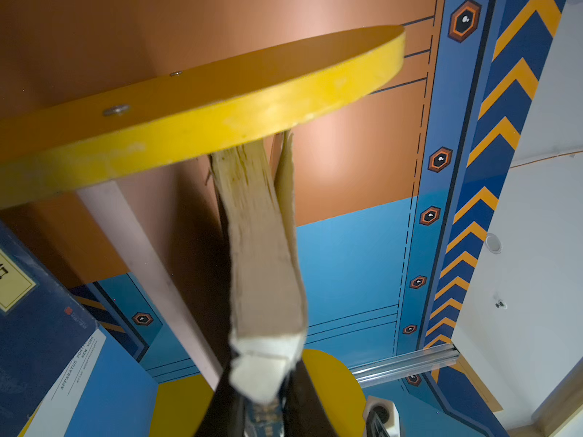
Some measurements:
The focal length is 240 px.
farther one between point column 343, row 177 and point column 382, row 284:
point column 382, row 284
lens-to-point column 356, row 157 distance:
0.443 m
more remote of point column 373, row 205 and point column 482, row 301:
point column 482, row 301
camera-to-point column 426, row 318 distance:
0.763 m
